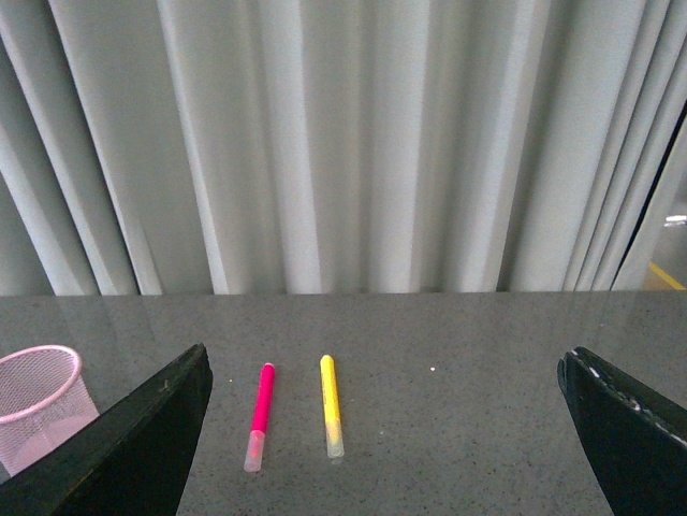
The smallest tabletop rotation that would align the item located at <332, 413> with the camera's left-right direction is 84 deg.
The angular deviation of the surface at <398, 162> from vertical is 1 deg.
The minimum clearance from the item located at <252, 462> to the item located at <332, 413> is 52 millimetres.
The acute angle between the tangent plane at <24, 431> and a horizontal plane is 80 deg.
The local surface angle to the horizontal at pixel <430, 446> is 0 deg.
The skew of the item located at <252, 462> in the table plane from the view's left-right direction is 89 deg.
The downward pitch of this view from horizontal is 28 deg.
